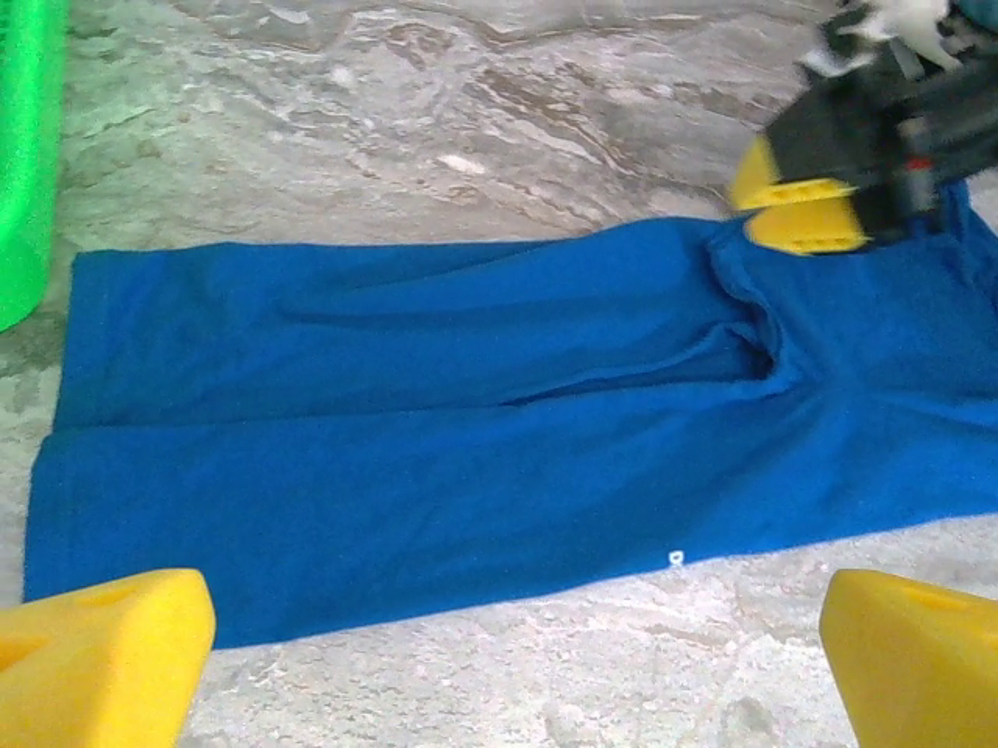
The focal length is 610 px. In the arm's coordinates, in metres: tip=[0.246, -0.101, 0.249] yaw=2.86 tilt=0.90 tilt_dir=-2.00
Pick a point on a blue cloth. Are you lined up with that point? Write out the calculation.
Blue cloth: pixel (368, 435)
Going straight down, the gripper lands at: (434, 645)
Offset right in the image: about -0.041 m
Offset up in the image: about 0.105 m
Image right, in the arm's axes = (cos(yaw), sin(yaw)) = (cos(2.86), sin(2.86)) = (-0.961, 0.278)
Image up, in the arm's axes = (-sin(yaw), cos(yaw)) = (-0.278, -0.961)
Move = offset right * image right + offset up * image up = -0.041 * (-0.961, 0.278) + 0.105 * (-0.278, -0.961) = (0.010, -0.112) m
Goal = tip + move = (0.246, -0.101) + (0.010, -0.112) = (0.256, -0.213) m
Distance to move = sqrt(0.010^2 + (-0.112)^2) = 0.112 m
Lined up (within 0.02 m)? 0.112 >= 0.02, so no
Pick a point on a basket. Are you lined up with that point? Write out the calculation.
Basket: pixel (33, 63)
Going straight down, the gripper lands at: (434, 645)
Offset right in the image: about -0.197 m
Offset up in the image: about 0.236 m
Image right, in the arm's axes = (cos(yaw), sin(yaw)) = (cos(2.86), sin(2.86)) = (-0.961, 0.278)
Image up, in the arm's axes = (-sin(yaw), cos(yaw)) = (-0.278, -0.961)
Move = offset right * image right + offset up * image up = -0.197 * (-0.961, 0.278) + 0.236 * (-0.278, -0.961) = (0.124, -0.282) m
Goal = tip + move = (0.246, -0.101) + (0.124, -0.282) = (0.370, -0.383) m
Distance to move = sqrt(0.124^2 + (-0.282)^2) = 0.308 m
Lined up (within 0.02 m)? 0.308 >= 0.02, so no
